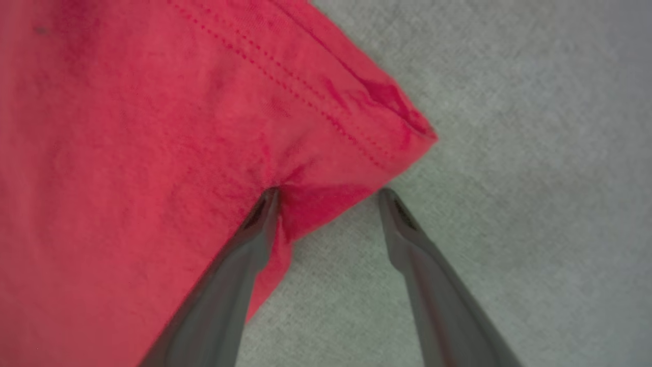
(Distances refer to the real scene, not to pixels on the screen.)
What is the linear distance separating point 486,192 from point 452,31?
0.06m

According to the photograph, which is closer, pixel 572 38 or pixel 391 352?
pixel 572 38

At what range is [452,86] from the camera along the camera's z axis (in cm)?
8.7

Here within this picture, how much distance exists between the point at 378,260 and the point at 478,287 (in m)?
0.05

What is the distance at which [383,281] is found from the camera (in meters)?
0.11

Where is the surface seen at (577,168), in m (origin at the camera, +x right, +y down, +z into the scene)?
(0.104, -0.005, 0.098)

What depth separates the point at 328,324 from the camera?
0.12 m

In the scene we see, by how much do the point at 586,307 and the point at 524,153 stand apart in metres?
0.10

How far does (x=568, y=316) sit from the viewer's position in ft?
0.41

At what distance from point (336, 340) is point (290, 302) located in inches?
1.17

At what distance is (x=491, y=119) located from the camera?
0.09 metres

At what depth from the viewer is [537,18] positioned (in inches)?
3.13

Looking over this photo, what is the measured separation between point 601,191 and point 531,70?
6.9cm

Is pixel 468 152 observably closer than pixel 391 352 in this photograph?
Yes

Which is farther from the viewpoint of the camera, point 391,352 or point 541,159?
point 391,352

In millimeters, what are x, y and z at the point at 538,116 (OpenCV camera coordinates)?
(79, -24, 90)

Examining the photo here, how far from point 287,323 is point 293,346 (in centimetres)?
1.4

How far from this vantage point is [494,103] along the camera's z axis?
88mm

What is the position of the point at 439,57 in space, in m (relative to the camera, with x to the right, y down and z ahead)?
(0.039, -0.042, 0.084)

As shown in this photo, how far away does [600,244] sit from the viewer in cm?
11.4

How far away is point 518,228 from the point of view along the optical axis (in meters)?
0.11
